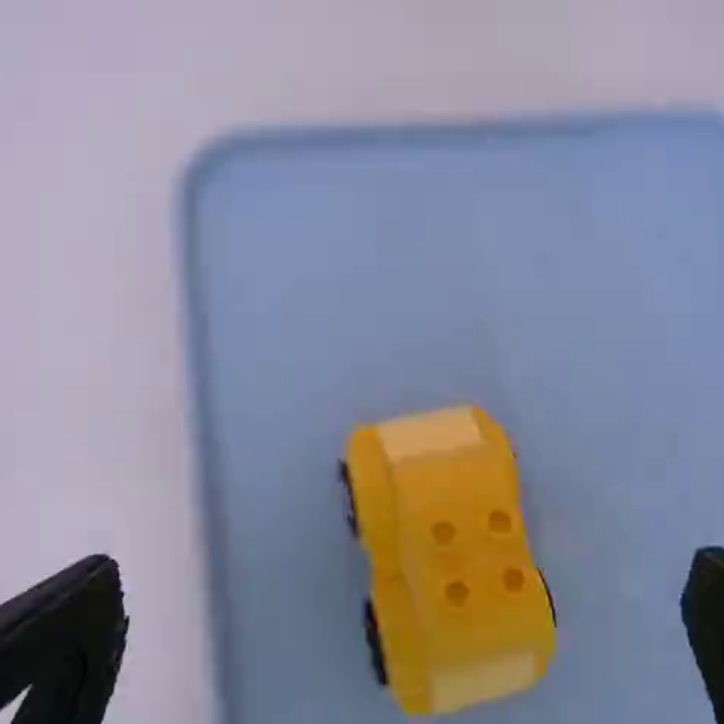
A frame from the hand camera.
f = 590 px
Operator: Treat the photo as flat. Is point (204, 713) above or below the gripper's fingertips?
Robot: below
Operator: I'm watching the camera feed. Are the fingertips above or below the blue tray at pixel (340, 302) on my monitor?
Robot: below
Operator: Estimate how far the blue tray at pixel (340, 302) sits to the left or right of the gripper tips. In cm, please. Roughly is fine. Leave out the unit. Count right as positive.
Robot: -3
